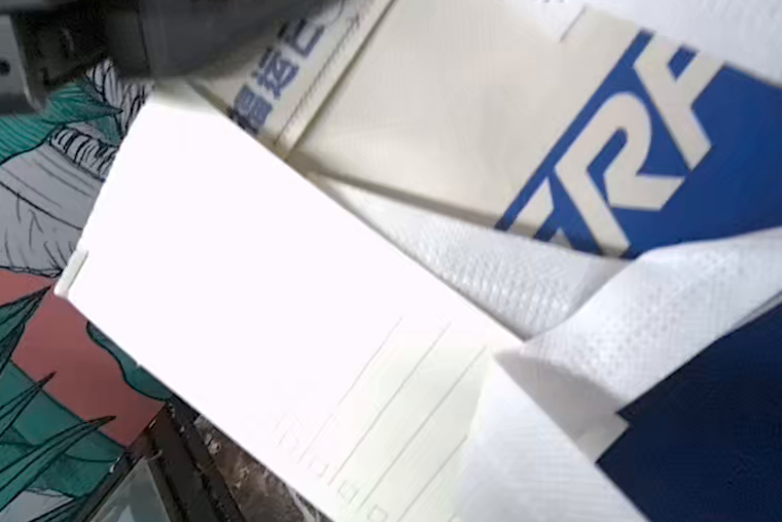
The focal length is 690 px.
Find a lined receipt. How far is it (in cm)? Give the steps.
Location: (239, 282)
Endpoints: (235, 440), (392, 247)
Size in the image = √((392 − 235)² + (440 − 247)²) = 249 px
True size ≈ 6.9 cm
Depth = focal length × true size ÷ size in the image = 690 × 6.9 ÷ 249 = 19.1 cm
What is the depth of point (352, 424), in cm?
18.8
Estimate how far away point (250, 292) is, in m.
0.19
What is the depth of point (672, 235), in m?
0.17
